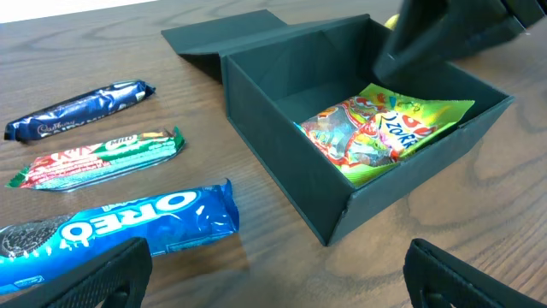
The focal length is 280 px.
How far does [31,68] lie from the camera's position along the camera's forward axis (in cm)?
36.2

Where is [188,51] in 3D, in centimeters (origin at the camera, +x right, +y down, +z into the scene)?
(-12.7, -15.0, 40.3)

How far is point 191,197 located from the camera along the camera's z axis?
0.209 m

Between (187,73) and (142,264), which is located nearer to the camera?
(142,264)

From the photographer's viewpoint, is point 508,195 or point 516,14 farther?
point 508,195

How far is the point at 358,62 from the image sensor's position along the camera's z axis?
36.3 centimetres

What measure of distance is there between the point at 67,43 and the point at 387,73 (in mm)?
457

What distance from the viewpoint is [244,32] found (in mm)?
460

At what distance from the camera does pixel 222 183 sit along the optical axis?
0.261m

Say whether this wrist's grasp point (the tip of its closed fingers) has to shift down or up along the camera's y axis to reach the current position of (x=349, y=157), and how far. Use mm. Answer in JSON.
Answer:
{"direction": "up", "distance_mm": 31}

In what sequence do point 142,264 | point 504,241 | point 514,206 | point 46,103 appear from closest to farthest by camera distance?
point 142,264 → point 504,241 → point 514,206 → point 46,103

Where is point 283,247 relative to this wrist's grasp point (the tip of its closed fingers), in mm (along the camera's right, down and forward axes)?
(7, 41, 128)

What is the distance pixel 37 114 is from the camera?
267mm

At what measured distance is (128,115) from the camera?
1.028ft

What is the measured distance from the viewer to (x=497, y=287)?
0.201 feet

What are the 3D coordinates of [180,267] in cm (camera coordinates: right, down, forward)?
(-7.2, 8.5, 20.8)

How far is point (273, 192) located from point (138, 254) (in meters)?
0.174

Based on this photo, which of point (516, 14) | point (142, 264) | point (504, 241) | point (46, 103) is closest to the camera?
point (142, 264)

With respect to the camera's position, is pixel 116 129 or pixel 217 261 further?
pixel 116 129

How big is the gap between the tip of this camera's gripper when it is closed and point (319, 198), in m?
0.117

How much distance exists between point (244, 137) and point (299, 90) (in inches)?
3.96

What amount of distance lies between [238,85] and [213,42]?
0.212 m

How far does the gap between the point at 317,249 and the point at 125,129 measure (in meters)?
0.235

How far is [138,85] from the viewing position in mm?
310

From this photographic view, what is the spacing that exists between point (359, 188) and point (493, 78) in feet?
1.269

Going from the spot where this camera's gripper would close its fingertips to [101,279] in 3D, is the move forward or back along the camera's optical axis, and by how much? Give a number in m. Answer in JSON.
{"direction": "back", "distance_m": 0.024}

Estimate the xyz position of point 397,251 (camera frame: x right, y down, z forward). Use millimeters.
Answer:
(100, 80, 227)
